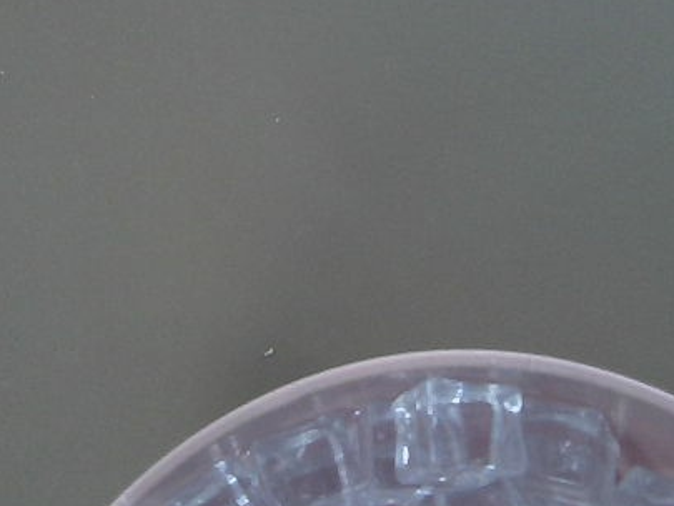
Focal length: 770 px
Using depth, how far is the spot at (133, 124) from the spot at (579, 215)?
16 centimetres

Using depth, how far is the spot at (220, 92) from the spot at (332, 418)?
14 centimetres

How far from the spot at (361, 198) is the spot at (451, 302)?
5 centimetres

